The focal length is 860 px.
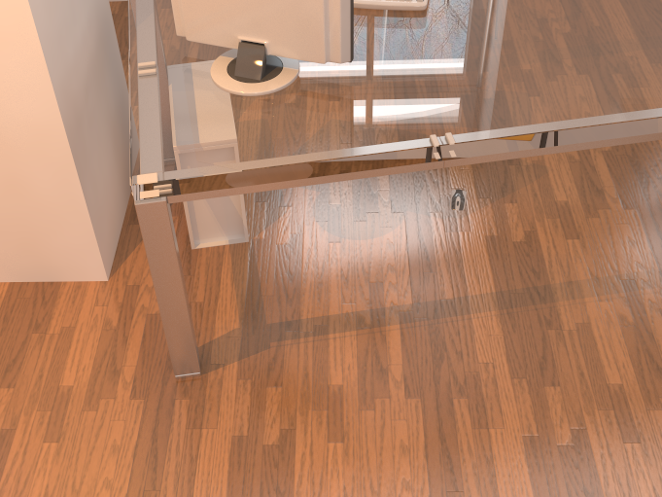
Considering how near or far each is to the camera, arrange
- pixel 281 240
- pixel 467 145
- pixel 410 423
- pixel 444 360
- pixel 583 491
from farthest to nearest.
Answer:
pixel 281 240
pixel 444 360
pixel 410 423
pixel 583 491
pixel 467 145

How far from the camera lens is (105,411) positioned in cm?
246

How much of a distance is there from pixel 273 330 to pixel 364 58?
0.87m

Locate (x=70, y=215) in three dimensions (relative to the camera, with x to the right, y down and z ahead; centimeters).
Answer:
(-81, -10, 263)

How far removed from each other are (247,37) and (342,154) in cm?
47

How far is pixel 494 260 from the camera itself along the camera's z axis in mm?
2878

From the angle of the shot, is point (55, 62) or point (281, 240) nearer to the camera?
point (55, 62)

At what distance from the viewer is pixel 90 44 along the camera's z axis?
268 cm

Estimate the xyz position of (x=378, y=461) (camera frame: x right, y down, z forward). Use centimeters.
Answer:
(13, 58, 233)

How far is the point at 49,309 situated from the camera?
9.02 ft

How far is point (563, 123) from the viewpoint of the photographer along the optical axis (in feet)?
7.09

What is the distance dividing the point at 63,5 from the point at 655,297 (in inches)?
78.3

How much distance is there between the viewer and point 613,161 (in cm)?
324

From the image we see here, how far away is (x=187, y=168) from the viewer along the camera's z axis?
2.06 meters

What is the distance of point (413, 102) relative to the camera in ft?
7.34

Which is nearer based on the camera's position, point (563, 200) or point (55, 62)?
point (55, 62)

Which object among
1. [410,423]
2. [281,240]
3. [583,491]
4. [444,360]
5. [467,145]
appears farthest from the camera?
[281,240]

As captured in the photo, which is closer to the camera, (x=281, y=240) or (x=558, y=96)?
(x=558, y=96)

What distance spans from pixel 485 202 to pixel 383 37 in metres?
0.85

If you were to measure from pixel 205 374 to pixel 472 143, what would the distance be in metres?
1.05

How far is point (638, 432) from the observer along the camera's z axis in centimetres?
239

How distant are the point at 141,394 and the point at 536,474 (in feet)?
3.70

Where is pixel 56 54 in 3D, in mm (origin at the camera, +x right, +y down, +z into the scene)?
(-756, -533, 2347)
